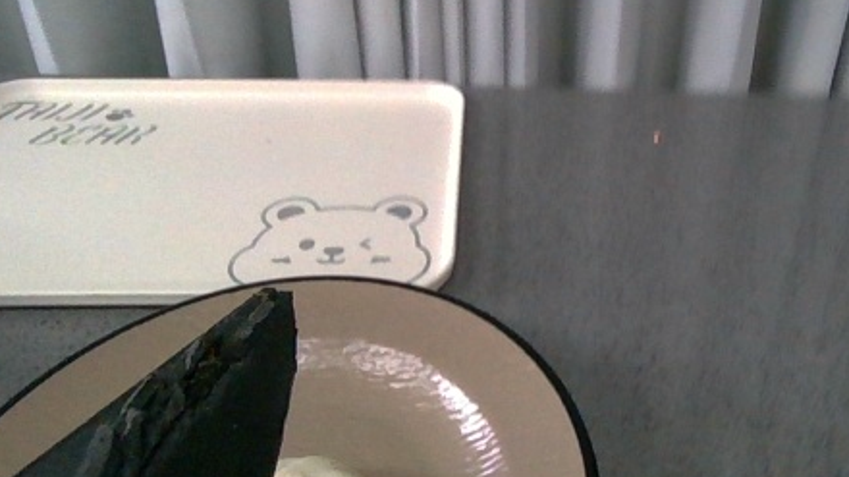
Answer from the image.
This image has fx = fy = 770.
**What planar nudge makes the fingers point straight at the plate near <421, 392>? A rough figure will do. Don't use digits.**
left five centimetres, down seventeen centimetres

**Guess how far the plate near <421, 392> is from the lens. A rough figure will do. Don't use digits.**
thirty centimetres

